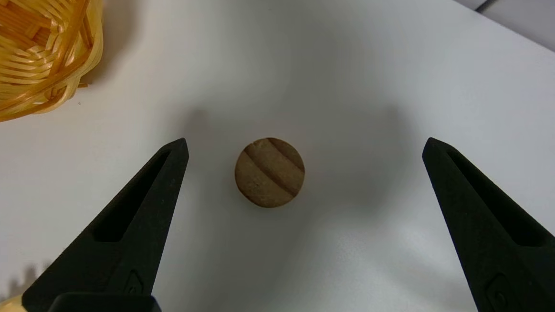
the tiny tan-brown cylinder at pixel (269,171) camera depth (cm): 15.0
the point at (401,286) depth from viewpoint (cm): 16.4
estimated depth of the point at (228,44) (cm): 17.5
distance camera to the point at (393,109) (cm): 17.0
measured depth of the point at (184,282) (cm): 16.8
